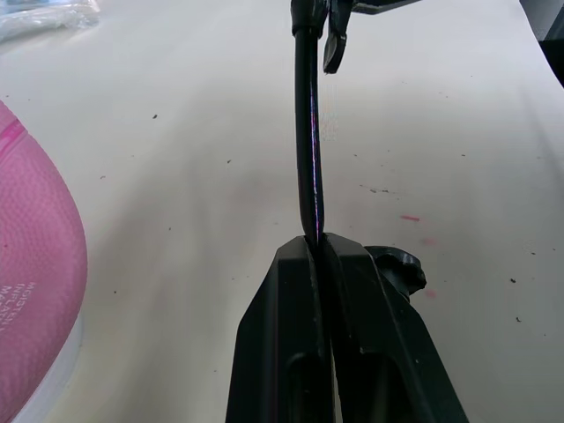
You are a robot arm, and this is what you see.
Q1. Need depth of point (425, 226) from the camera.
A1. 20.4 cm

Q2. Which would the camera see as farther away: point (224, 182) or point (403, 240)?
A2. point (224, 182)

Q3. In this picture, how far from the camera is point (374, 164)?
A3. 24.2 cm

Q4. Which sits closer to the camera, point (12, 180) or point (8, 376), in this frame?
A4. point (8, 376)

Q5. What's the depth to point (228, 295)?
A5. 17.8 cm

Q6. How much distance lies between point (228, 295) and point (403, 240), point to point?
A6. 10.2 cm

